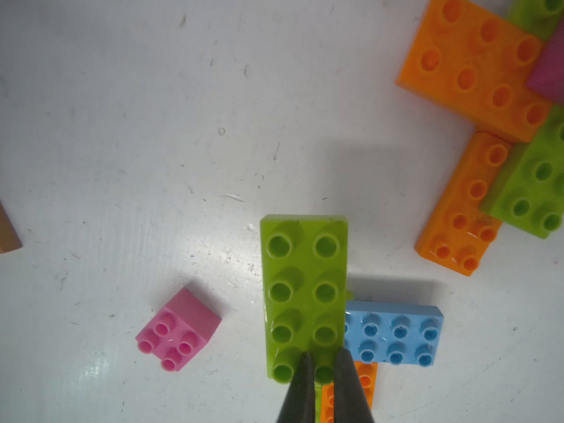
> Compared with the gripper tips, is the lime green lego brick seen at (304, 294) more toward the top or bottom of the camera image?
top
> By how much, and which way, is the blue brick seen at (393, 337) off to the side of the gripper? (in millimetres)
right: 47mm
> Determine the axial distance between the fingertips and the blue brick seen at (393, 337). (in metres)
0.030m
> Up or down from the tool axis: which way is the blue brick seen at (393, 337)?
down
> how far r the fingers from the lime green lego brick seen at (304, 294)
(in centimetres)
2.9cm
